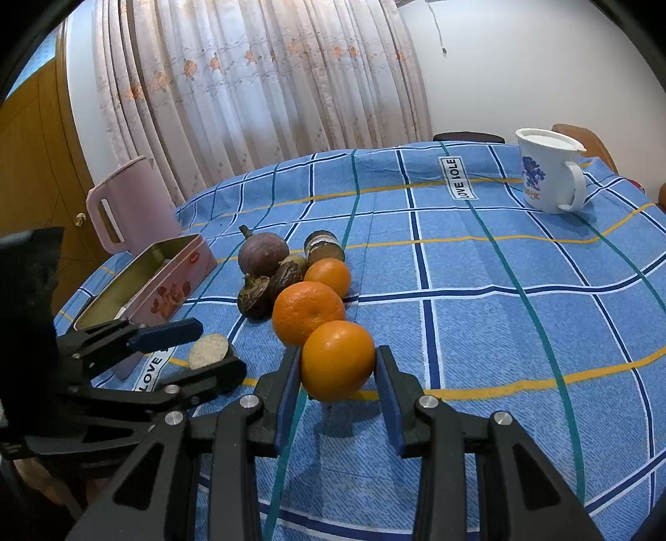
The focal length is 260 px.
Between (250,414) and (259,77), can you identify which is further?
(259,77)

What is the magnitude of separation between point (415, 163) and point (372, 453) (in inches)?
14.77

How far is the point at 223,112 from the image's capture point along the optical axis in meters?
0.94

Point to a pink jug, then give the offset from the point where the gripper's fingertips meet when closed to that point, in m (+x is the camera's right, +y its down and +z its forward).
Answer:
(129, 203), offset (-0.432, -0.210, 0.254)

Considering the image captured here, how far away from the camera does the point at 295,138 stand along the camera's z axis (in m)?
1.26

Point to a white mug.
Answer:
[550, 174]

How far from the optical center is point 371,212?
12.45 inches

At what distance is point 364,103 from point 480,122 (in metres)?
1.15

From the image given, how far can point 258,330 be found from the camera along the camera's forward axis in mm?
197

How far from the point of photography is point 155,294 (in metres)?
0.23

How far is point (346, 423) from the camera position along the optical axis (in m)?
0.12

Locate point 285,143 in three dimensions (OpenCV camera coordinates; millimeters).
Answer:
(-275, -789, 1229)

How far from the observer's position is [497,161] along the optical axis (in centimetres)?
30.1

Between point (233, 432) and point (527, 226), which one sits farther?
point (527, 226)

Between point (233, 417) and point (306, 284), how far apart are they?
10.4cm

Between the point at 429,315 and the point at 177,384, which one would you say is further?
the point at 429,315

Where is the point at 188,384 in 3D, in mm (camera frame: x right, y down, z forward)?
(-75, 50, 108)

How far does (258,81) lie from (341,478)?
4.869 ft

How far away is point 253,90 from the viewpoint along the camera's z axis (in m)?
0.97
